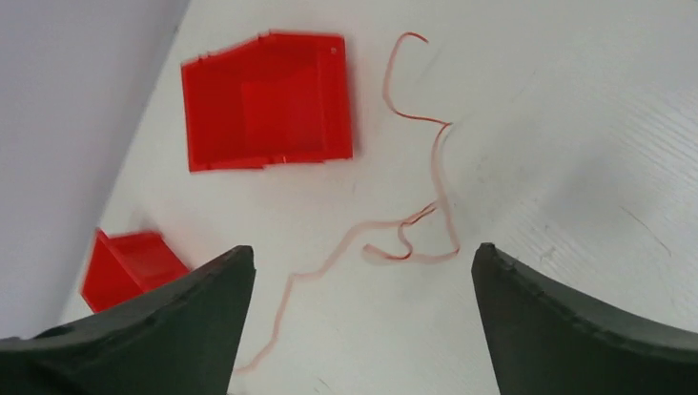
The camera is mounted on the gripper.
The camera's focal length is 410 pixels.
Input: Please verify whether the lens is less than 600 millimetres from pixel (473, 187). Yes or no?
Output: yes
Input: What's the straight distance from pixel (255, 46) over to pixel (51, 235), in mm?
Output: Looks like 553 millimetres.
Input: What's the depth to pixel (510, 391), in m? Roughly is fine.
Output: Roughly 0.11 metres from the viewpoint.
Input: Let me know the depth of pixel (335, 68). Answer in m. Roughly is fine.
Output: Depth: 0.40 metres.
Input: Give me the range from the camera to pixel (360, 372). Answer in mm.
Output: I'd say 448 millimetres.
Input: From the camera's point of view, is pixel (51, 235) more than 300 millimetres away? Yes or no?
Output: yes
